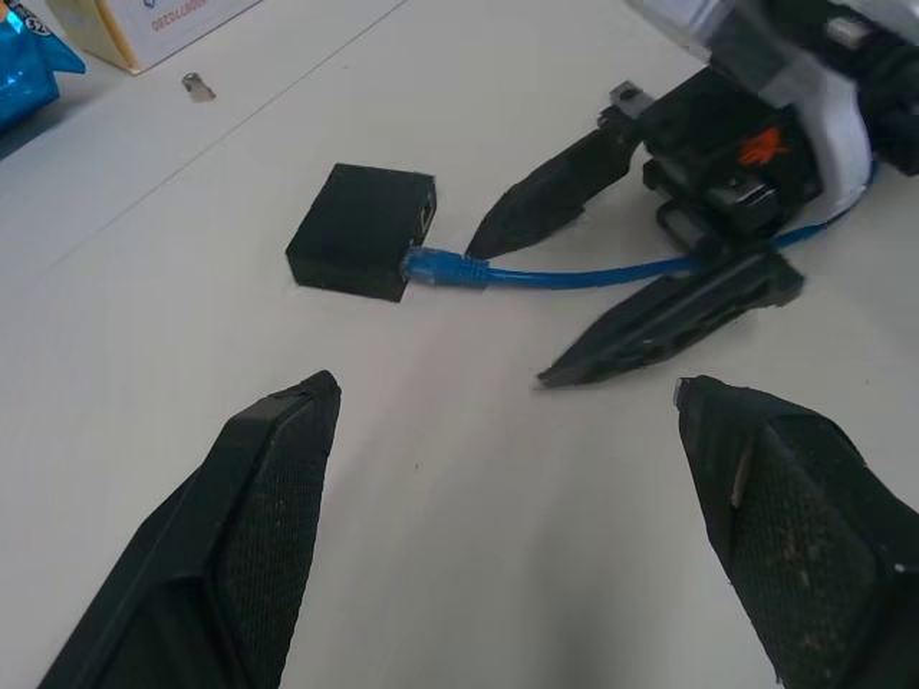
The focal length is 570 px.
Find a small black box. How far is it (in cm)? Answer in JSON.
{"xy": [368, 214], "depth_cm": 22.3}
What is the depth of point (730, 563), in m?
0.082
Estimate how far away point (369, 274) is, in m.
0.212
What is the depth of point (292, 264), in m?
0.219
